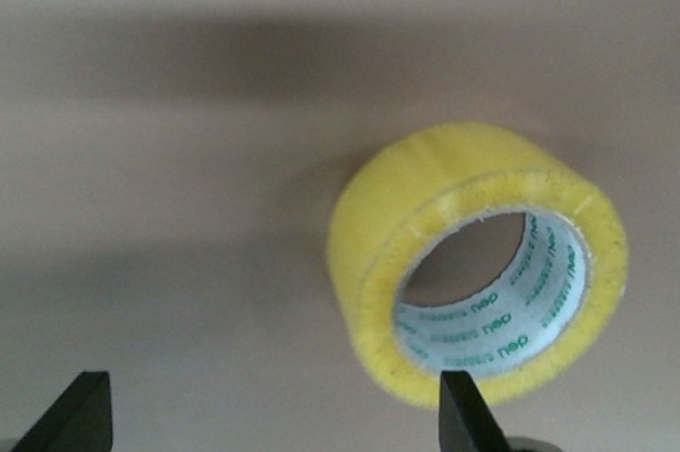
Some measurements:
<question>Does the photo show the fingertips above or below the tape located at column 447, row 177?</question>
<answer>below</answer>
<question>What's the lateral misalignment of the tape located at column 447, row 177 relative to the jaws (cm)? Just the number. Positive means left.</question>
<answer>-5.4</answer>
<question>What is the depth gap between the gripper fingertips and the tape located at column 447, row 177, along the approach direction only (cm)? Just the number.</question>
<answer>2.8</answer>
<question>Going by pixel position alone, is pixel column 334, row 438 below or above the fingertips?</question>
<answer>below</answer>
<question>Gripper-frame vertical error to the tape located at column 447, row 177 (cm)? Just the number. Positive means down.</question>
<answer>-5.7</answer>
